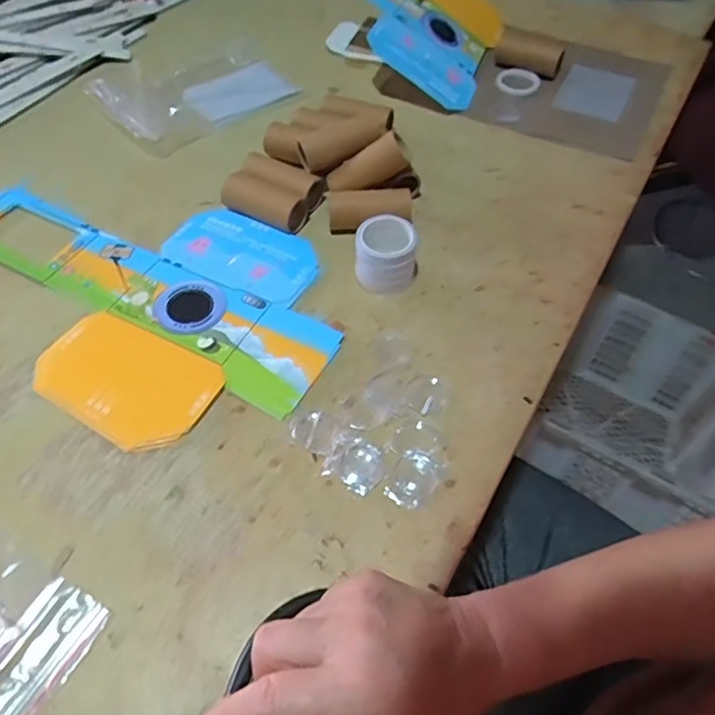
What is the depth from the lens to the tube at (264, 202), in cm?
51.7
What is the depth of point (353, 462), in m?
0.389
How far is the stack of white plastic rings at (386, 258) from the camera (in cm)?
47.4
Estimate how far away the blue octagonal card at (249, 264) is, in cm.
50.3
